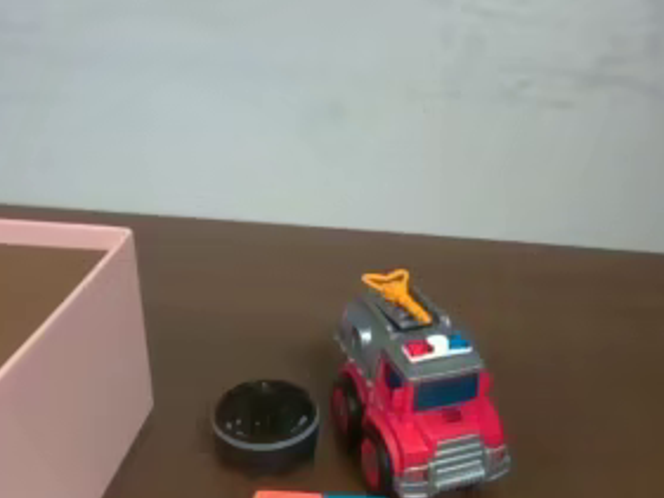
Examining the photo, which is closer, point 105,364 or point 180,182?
point 105,364

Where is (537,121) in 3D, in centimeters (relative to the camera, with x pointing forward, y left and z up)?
(58.6, -15.8, 9.7)

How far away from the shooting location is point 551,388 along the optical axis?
432 millimetres

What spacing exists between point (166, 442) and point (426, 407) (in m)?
0.136

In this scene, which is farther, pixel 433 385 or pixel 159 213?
pixel 159 213

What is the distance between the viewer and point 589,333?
0.488 meters

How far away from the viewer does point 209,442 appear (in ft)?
1.263

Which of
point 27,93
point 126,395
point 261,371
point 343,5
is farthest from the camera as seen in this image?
point 27,93

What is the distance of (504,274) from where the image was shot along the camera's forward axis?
56.7cm

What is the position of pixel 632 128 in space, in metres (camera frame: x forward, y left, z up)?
(0.577, -0.229, 0.091)

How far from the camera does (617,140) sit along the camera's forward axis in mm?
582

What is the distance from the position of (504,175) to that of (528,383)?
221mm

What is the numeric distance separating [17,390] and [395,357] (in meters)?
0.154

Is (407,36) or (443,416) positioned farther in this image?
(407,36)

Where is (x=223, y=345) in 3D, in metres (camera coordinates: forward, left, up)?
(0.468, 0.065, -0.059)

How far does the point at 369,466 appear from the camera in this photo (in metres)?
0.353

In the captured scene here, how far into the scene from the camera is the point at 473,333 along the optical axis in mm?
485

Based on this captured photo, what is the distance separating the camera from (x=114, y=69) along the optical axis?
24.34 inches

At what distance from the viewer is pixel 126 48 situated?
61.0 centimetres

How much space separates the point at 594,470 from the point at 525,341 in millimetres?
126

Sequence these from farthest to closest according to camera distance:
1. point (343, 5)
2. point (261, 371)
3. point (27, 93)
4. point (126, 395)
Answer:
point (27, 93) → point (343, 5) → point (261, 371) → point (126, 395)

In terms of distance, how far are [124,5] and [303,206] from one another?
20.2cm

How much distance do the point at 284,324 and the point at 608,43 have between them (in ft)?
1.014
